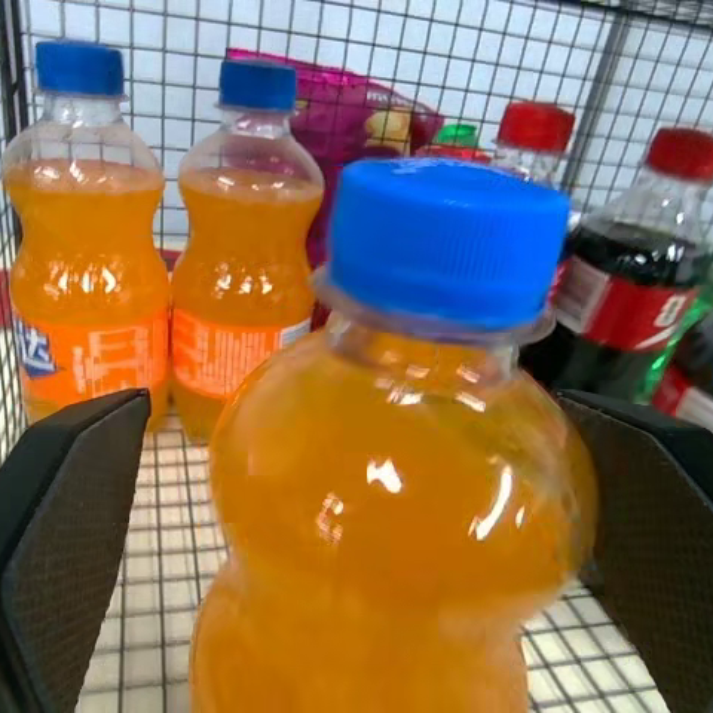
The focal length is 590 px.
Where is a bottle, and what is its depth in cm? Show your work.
Position in the image: (82, 178)
Endpoints: (23, 238), (150, 231)
Apparent span = sqrt((150 - 23)^2 + (238 - 231)^2) = 127 px
Actual span: about 5.1 cm
Depth = focal length * actual span / apparent span = 590 * 5.1 / 127 = 23.7 cm
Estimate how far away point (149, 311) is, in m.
0.25
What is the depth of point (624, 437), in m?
0.08
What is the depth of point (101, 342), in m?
0.24
